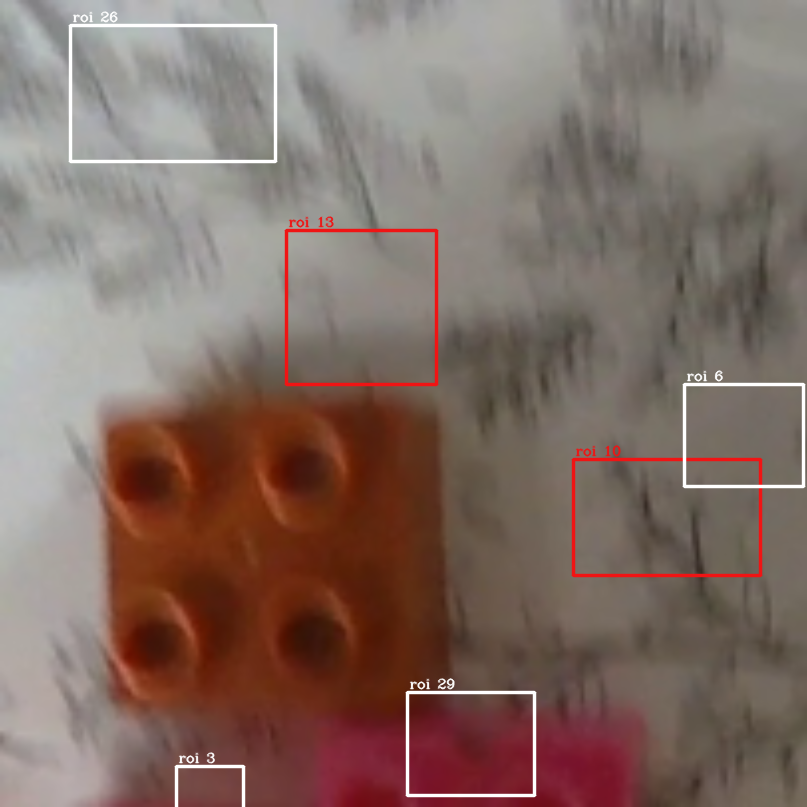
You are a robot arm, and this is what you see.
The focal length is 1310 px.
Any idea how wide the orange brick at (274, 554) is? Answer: about 3 cm
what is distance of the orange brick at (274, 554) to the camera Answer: about 13 cm
